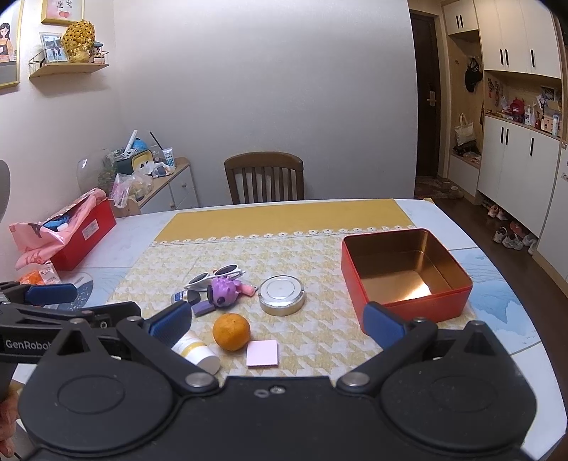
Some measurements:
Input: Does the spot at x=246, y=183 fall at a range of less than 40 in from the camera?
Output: No
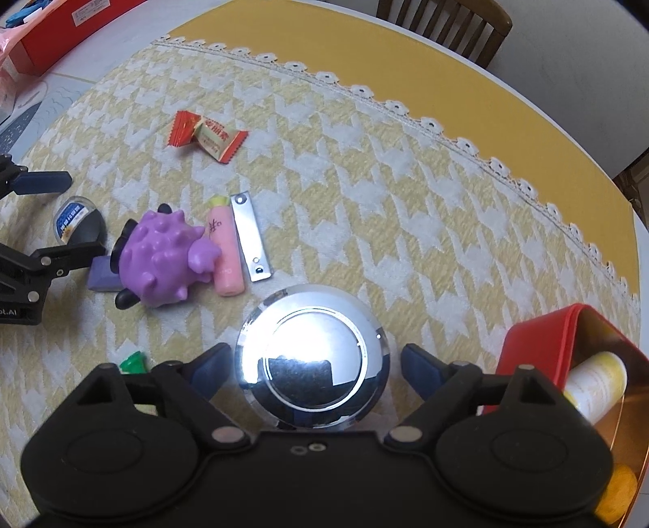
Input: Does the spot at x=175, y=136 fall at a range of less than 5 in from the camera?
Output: No
